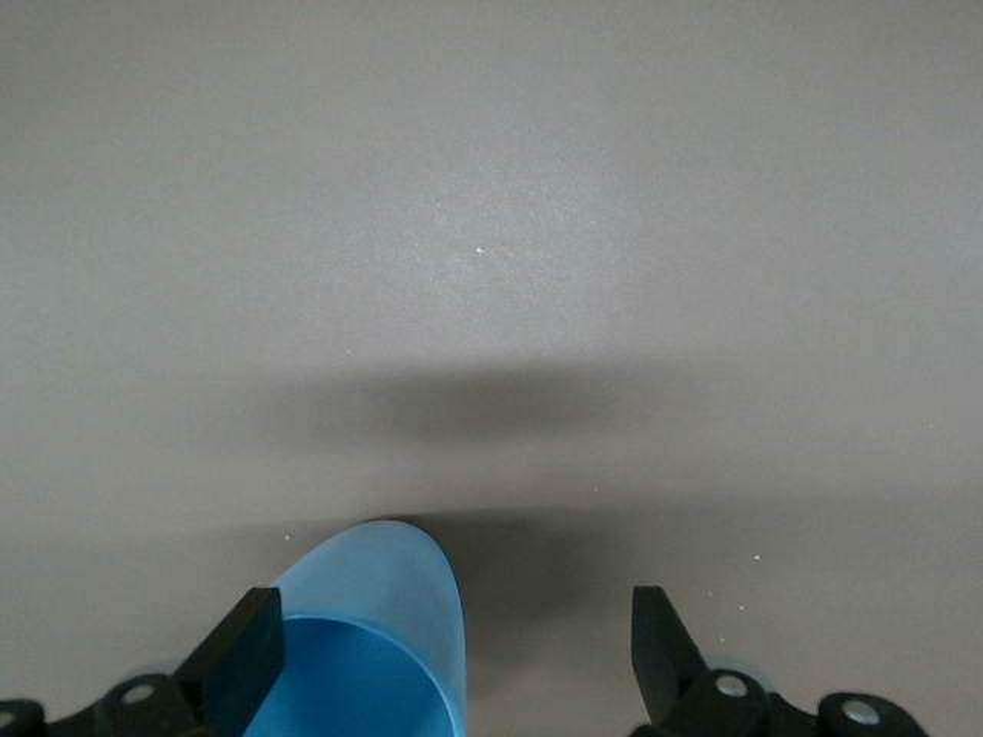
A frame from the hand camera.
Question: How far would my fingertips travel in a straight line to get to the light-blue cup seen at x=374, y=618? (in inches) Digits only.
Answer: 0.9

